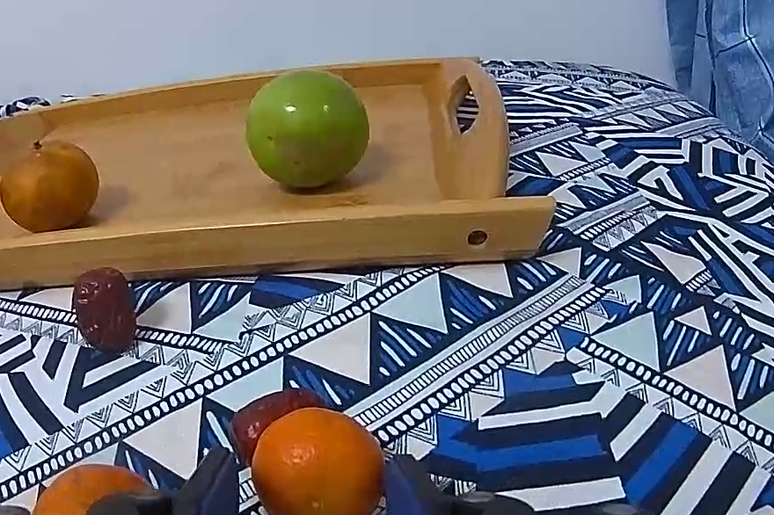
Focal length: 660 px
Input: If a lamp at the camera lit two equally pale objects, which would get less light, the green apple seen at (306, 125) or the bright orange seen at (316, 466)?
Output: the green apple
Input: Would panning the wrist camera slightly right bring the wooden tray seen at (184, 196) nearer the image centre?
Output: no
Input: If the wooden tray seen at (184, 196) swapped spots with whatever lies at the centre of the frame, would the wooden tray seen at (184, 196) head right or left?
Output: right
